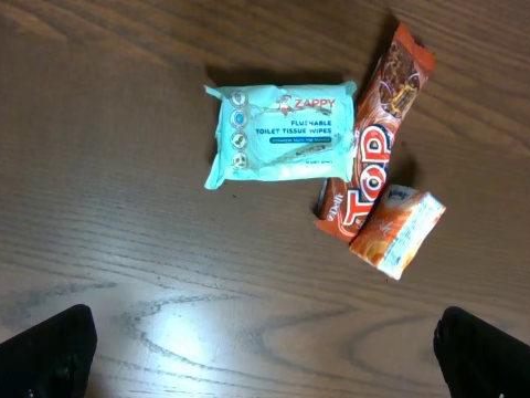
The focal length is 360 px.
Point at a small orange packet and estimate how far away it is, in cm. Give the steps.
Pixel: (387, 242)
Opposite edges: (372, 264), (421, 192)
Size in the image = √((421 − 372)² + (264 − 192)²) = 87 px
Real size ≈ 7.0 cm
Distance from the camera = focal length × real size / size in the image = 360 × 7.0 / 87 = 29.0 cm
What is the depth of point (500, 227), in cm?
36.9
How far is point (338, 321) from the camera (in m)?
0.348
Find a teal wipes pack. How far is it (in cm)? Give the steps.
Pixel: (286, 125)
Opposite edges: (216, 137), (353, 132)
Size in the image = √((353 − 216)² + (137 − 132)²) = 137 px
Real size ≈ 10.9 cm
Distance from the camera = focal length × real size / size in the image = 360 × 10.9 / 137 = 28.6 cm
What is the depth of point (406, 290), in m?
0.358
